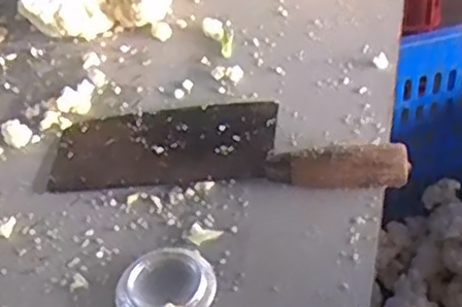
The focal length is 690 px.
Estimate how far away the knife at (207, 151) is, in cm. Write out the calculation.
Edge pixels: (57, 151), (403, 144)
True size across the line of sight: about 26.1 cm
Size in the image = sqrt((403 - 57)^2 + (151 - 144)^2) = 346 px
Distance from the camera = focal length * true size / size in the image = 690 * 26.1 / 346 = 52.0 cm
